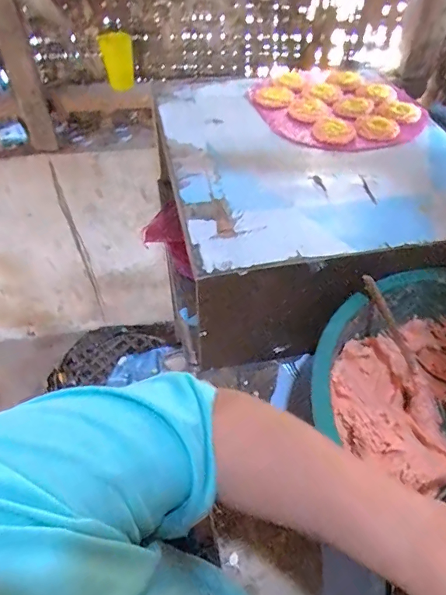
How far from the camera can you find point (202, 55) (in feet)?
3.66

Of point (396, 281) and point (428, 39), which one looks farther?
point (428, 39)

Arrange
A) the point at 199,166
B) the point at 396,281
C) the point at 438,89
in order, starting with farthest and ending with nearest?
1. the point at 438,89
2. the point at 199,166
3. the point at 396,281

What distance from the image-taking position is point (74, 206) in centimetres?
121.3

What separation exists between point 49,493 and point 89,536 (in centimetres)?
2.8

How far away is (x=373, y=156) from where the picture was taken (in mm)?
733

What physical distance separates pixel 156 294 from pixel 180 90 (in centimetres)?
78.1

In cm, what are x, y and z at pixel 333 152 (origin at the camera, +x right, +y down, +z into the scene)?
(19.5, -25.4, 74.5)

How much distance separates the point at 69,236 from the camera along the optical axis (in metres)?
1.29

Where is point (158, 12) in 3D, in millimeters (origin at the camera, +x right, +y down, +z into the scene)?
(-153, -675, 1005)

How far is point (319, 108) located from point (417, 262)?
0.40m

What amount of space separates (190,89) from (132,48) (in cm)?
27.3

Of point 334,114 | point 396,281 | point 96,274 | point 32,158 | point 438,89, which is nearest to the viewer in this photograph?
point 396,281

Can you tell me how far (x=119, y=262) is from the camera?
140.9cm

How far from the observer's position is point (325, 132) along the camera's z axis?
78.1 cm

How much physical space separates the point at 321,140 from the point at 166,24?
564mm

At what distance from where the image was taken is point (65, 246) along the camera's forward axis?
130.6cm

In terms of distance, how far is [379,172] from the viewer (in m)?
0.70

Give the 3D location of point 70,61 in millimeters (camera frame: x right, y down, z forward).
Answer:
(-369, -571, 1026)

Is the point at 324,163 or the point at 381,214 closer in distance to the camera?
the point at 381,214

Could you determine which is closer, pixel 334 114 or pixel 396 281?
pixel 396 281

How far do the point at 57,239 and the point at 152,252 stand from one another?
0.30 m

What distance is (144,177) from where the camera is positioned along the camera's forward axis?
3.945ft
